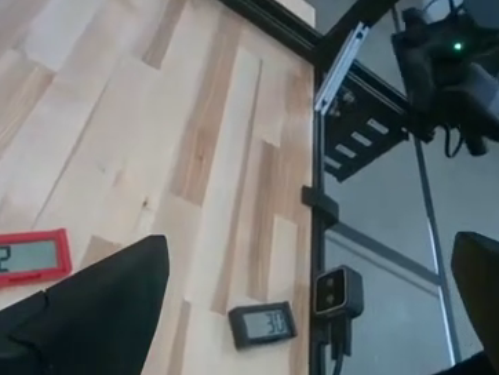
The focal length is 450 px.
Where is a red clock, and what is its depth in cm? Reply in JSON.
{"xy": [14, 258], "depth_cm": 31.5}
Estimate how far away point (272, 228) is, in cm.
50.5
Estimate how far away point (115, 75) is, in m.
0.480
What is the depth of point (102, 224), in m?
0.383
